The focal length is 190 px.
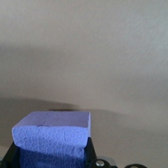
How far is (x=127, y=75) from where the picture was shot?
213 mm

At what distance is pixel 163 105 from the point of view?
21.9 cm

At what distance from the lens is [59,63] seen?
21.0 centimetres

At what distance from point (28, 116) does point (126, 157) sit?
0.13 meters

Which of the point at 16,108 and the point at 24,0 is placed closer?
the point at 24,0

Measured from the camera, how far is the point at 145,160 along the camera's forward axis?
0.23m

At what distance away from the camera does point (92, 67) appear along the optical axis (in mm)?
211

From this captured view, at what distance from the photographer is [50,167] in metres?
0.14

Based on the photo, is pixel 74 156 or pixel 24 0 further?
pixel 24 0

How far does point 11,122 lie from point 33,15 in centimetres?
12.6

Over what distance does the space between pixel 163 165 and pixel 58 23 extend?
0.20 metres

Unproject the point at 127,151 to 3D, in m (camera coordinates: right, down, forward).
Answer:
(0.049, 0.078, 0.229)

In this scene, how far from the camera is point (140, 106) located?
0.22 metres

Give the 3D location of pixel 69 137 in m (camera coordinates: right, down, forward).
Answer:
(-0.010, 0.038, 0.137)

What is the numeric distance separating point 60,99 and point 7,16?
109 millimetres

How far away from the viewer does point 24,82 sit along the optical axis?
21.4 cm

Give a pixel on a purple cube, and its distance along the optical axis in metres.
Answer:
[52,137], 0.136 metres
